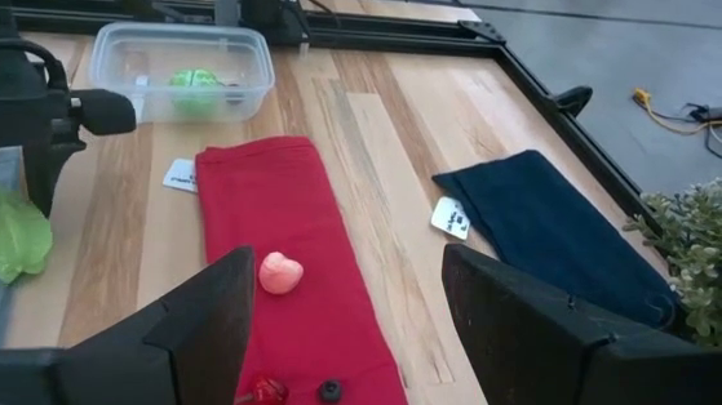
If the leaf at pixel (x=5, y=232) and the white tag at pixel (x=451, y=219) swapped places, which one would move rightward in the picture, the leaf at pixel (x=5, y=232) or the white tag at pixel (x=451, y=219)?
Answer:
The leaf.
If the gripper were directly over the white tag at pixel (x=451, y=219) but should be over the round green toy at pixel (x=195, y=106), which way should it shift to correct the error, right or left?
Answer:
Left.
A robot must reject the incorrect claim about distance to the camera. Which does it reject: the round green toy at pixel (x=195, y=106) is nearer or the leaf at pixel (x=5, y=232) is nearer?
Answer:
The round green toy is nearer.
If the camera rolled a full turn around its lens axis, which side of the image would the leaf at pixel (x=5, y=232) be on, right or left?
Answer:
Left.
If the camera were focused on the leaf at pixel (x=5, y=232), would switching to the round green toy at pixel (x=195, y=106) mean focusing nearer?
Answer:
No.
